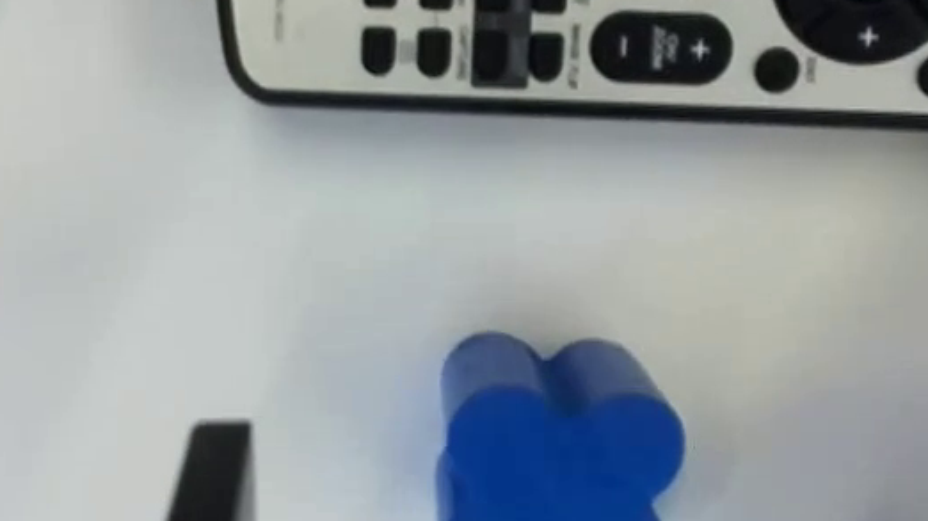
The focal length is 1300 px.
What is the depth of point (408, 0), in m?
0.204
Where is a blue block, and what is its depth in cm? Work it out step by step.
Position in the image: (562, 457)
Edges: (440, 466), (669, 481)
Size in pixels = √((669 - 440)² + (481 - 466)²) = 229 px
Real size ≈ 3.5 cm
Depth = focal length × real size / size in pixels = 1300 × 3.5 / 229 = 19.9 cm
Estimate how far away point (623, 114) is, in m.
0.206
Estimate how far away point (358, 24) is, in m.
0.205
